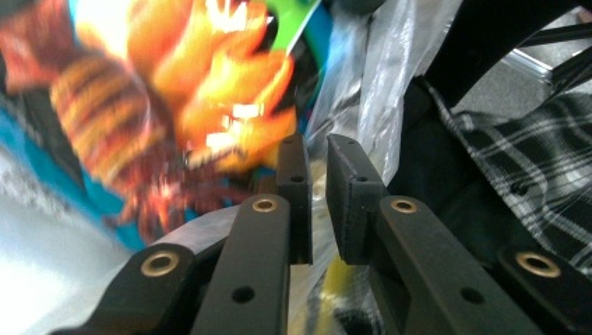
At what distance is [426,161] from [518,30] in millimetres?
155

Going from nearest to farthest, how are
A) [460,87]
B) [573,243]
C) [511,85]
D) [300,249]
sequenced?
[300,249] < [573,243] < [460,87] < [511,85]

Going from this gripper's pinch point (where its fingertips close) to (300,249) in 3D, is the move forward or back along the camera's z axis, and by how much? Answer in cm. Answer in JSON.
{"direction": "back", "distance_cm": 2.4}

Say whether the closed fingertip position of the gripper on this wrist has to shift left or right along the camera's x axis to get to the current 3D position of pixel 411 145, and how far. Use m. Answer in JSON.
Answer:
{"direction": "right", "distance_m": 0.101}

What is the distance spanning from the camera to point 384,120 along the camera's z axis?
0.157 meters

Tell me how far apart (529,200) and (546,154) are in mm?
50

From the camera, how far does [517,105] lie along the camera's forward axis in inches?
49.97

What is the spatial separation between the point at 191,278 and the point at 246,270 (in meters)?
0.011

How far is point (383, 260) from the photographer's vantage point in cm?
7.6

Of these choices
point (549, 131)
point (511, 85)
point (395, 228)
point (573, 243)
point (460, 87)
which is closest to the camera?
point (395, 228)

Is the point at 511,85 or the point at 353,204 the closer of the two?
the point at 353,204

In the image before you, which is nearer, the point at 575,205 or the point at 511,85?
the point at 575,205

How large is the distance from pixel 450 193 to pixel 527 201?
5.4 cm

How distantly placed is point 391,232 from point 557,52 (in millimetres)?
1950

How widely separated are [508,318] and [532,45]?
1862mm

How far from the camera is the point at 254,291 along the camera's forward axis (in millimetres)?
54

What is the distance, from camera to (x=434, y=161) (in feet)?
0.924

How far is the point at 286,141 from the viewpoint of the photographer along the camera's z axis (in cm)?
11.5

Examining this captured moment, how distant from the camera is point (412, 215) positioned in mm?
72

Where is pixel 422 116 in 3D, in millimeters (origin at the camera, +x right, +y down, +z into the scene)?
(133, -54, 319)

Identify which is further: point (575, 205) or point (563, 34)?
point (563, 34)

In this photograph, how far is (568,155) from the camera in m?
0.245

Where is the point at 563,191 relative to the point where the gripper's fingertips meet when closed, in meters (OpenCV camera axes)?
(0.195, 0.017, 0.119)

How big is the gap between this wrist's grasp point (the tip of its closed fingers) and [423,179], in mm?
188

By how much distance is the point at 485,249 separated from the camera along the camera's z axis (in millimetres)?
219

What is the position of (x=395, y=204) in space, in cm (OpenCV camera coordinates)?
(2.5, 0.9, 7.6)

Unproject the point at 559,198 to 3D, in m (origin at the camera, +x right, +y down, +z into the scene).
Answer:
(0.201, 0.024, 0.229)
